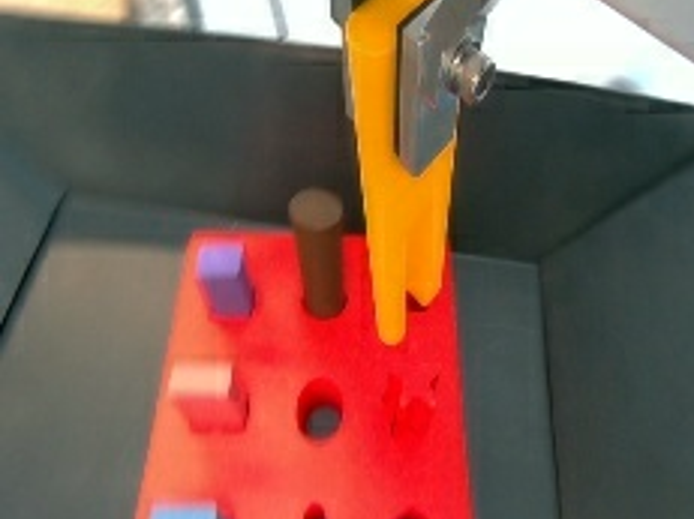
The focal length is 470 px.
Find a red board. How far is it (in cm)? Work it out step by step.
Location: (398, 454)
Endpoints: (157, 412), (461, 412)
Size in the image = 461 − 157 = 304 px
Actual size ≈ 22.6 cm
Distance from the camera = focal length × actual size ÷ size in the image = 470 × 22.6 ÷ 304 = 34.9 cm
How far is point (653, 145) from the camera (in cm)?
38.5
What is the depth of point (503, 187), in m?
0.43
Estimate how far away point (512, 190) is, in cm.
42.9
